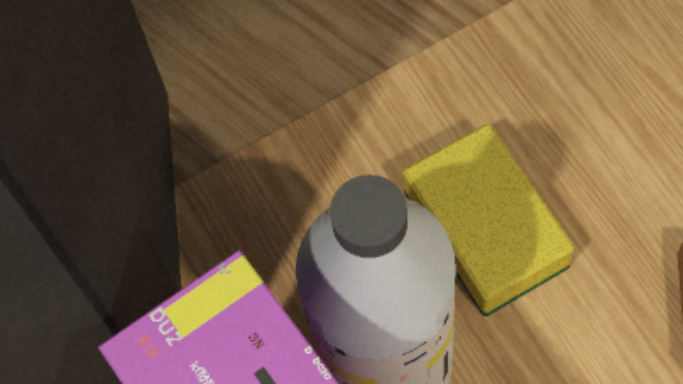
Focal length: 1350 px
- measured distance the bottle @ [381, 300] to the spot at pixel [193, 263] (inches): 8.5
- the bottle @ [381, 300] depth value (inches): 21.9
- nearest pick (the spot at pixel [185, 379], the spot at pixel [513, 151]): spot at pixel [185, 379]
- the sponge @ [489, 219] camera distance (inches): 28.1
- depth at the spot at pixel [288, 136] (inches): 30.5
